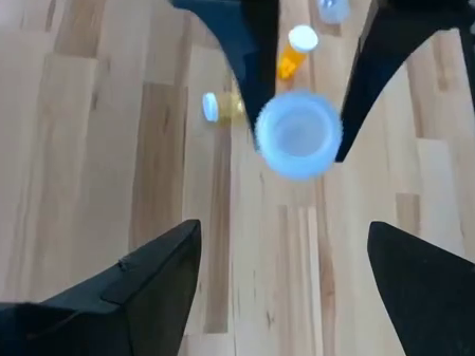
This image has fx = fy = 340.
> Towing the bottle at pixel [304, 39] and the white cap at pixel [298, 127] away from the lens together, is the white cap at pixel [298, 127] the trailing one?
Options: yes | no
yes
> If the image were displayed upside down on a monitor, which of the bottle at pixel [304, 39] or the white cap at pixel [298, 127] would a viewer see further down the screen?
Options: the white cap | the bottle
the bottle
